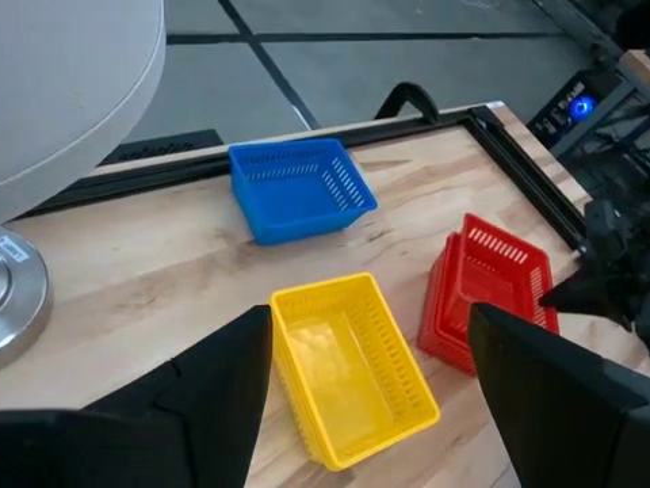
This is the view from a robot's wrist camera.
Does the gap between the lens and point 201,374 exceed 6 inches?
no
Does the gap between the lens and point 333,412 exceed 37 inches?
no
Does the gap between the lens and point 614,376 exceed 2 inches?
yes
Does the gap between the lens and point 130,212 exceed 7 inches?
yes
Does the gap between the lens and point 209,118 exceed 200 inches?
no
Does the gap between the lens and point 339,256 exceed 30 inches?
no
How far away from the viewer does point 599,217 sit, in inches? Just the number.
14.9
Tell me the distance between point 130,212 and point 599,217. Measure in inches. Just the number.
17.7
